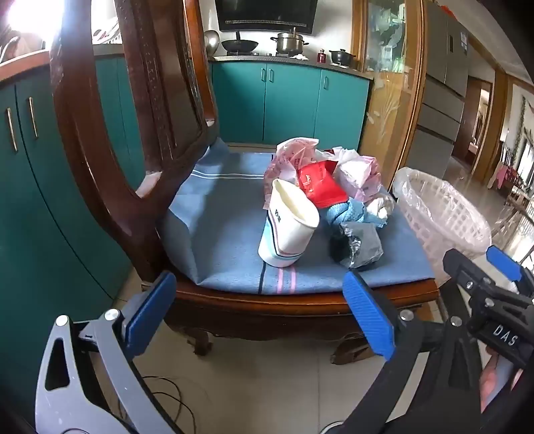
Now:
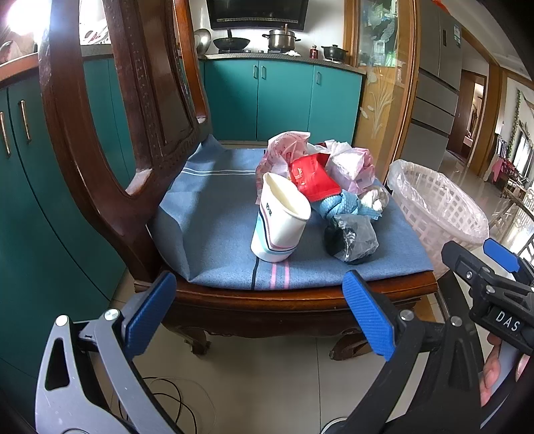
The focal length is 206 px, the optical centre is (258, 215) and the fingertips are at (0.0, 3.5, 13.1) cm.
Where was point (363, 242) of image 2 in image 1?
[368, 250]
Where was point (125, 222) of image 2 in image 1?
[133, 223]
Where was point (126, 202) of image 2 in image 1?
[135, 203]
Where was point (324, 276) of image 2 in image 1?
[329, 282]
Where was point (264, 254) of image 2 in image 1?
[271, 259]
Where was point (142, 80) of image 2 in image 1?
[153, 82]
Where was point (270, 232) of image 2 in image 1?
[278, 238]
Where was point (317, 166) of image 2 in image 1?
[324, 173]
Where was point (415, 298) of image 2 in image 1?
[417, 305]
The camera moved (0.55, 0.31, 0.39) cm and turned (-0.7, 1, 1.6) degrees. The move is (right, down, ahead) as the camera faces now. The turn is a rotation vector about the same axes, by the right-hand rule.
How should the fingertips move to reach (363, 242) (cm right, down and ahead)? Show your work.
Match in image 1: (368, 250)
Lens distortion: too large to triangulate
Depth: about 21.4 cm
Right of the camera: about 12.2 cm
Down from the camera: about 3.2 cm
From the fingertips = (right, down, depth) - fingertips = (12.2, 3.2, 21.4) - (0.0, 3.5, 13.1) = (12.2, -0.3, 8.3) cm
Between the fingers? no
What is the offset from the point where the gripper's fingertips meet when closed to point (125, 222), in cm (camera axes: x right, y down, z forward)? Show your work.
Match in image 1: (133, 223)
Lens distortion: too large to triangulate
Depth: about 16.9 cm
Right of the camera: about -13.0 cm
Down from the camera: about 0.7 cm
From the fingertips = (right, down, depth) - fingertips = (-13.0, 0.7, 16.9) - (0.0, 3.5, 13.1) = (-13.0, -2.8, 3.8) cm
Between the fingers? no
